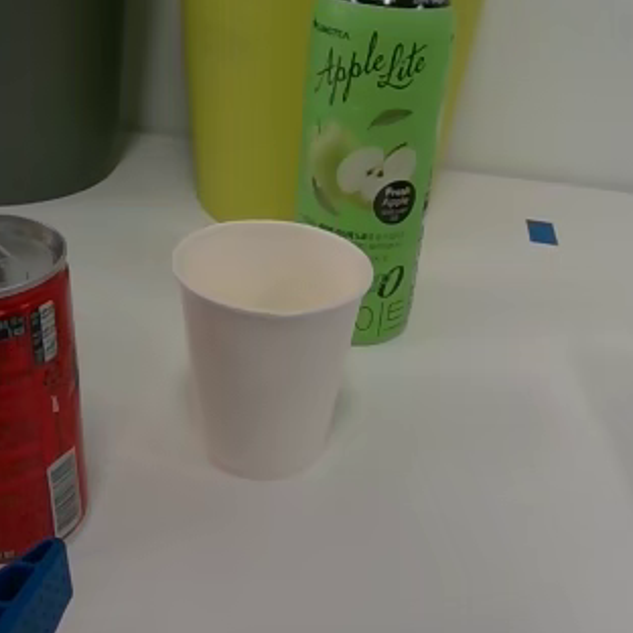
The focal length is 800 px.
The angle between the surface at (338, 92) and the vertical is 2°.
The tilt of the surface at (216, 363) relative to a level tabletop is 82°.
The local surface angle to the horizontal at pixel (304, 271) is 74°.
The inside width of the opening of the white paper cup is 0.062 m.
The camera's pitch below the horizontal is 31°.
